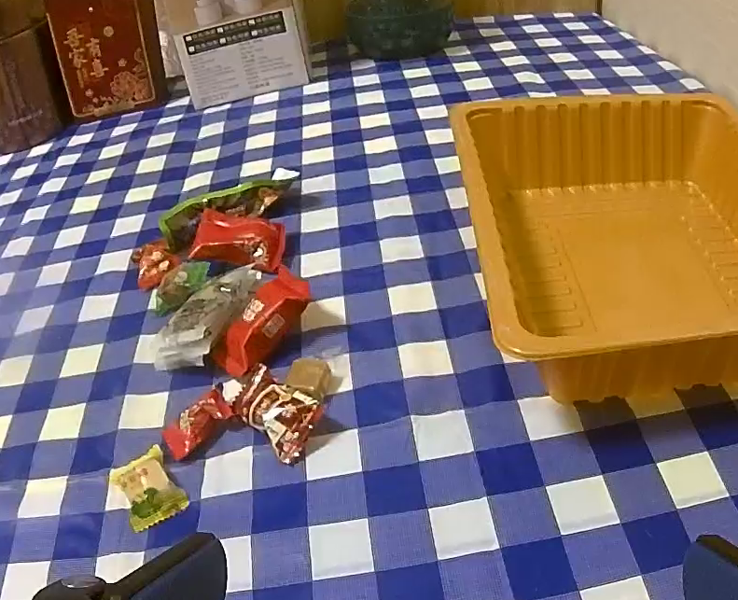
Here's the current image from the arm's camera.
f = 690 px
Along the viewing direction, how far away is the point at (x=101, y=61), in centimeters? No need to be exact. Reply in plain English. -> Along the camera's viewing axis, the point at (x=101, y=61) is 72 centimeters out.
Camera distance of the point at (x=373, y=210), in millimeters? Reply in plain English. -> The depth of the point at (x=373, y=210) is 512 millimeters.
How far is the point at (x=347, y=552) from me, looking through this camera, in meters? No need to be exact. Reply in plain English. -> The range from the camera to the point at (x=347, y=552) is 0.29 meters.
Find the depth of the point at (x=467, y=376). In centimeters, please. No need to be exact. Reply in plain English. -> The z-distance from the camera to the point at (x=467, y=376) is 36 centimeters.
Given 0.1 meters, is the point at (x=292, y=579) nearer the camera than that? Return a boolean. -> False
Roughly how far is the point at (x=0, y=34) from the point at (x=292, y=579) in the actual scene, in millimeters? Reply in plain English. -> Between the point at (x=0, y=34) and the point at (x=292, y=579), the distance is 696 millimeters.
